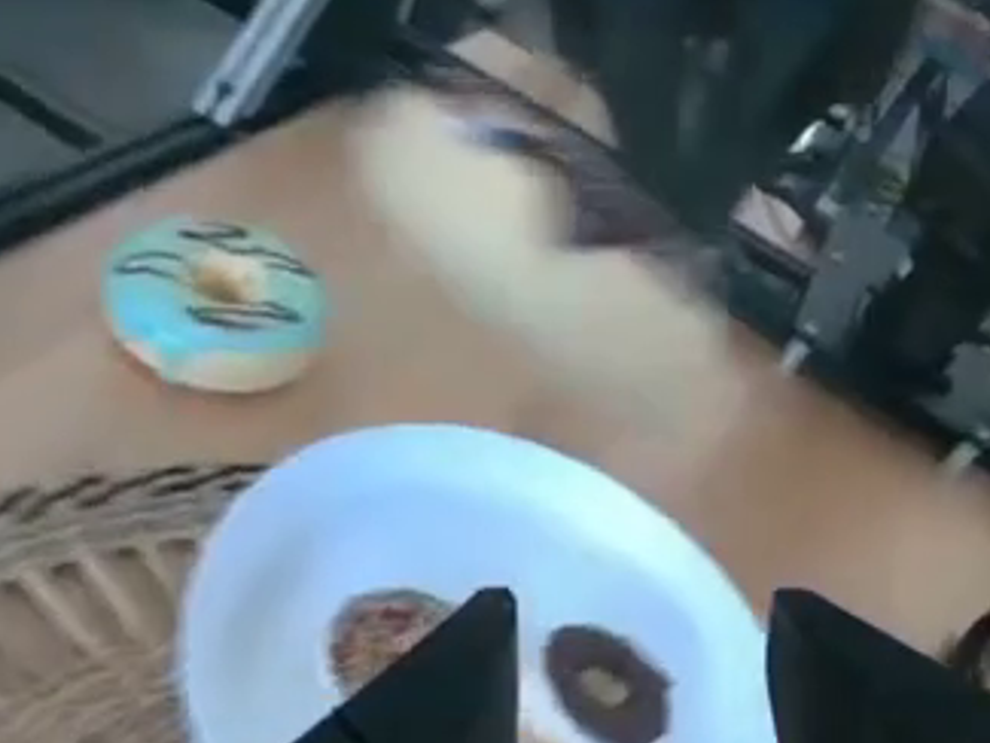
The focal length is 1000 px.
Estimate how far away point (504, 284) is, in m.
0.498
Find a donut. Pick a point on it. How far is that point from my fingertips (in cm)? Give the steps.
Where the fingertips would meet: pixel (634, 646), depth ≈ 10.9 cm
Donut: pixel (211, 287), depth ≈ 36.3 cm
Forward = object depth - fingertip depth = 36.3 - 10.9 = 25.4 cm
Right of the fingertips ≈ -13.0 cm
Down from the fingertips ≈ -8.8 cm
Distance = sqrt(forward^2 + right^2 + down^2) = sqrt(25.4^2 + (-13.0)^2 + (-8.8)^2) = 29.9 cm
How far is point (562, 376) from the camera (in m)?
0.462
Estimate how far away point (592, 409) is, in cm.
45.5
